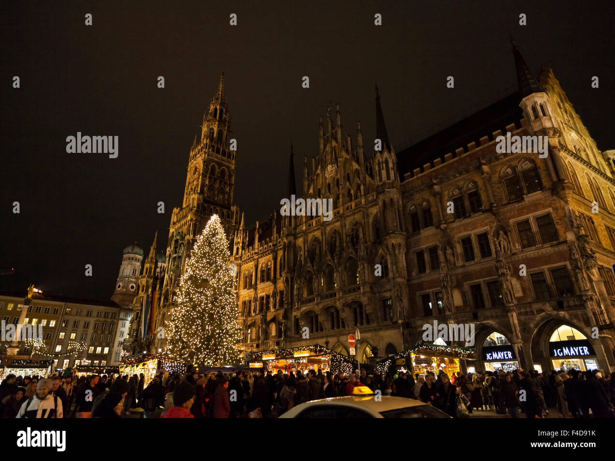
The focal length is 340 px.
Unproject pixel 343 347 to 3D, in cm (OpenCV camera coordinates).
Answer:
(321, 1060, 3048)

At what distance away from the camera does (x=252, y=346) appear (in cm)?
3960

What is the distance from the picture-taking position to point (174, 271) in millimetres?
60747

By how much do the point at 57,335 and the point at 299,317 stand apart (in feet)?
219

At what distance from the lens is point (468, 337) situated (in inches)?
911

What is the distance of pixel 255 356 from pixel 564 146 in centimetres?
2769

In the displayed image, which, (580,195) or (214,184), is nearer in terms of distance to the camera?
(580,195)

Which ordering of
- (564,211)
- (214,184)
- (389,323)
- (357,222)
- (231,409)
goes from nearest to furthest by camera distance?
1. (231,409)
2. (564,211)
3. (389,323)
4. (357,222)
5. (214,184)

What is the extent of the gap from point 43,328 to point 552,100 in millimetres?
92286

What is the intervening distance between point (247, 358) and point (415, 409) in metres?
27.5

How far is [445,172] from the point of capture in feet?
94.7

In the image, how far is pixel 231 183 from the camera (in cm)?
7100

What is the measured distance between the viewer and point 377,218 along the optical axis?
31.0 metres

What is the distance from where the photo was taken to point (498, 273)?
22756mm

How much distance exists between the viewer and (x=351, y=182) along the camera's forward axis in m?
34.5

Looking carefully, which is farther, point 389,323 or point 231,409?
point 389,323

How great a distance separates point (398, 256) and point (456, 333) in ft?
24.1

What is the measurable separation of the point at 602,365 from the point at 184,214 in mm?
62123

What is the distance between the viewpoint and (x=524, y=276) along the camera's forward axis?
2236 cm

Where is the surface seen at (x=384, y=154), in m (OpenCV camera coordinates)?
(7.23, -7.18, 31.92)

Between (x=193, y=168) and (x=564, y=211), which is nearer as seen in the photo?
(x=564, y=211)

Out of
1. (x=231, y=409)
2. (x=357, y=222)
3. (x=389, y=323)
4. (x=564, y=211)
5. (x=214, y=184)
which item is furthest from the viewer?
(x=214, y=184)

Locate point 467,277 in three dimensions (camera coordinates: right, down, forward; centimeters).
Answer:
(1178, 344, 2499)
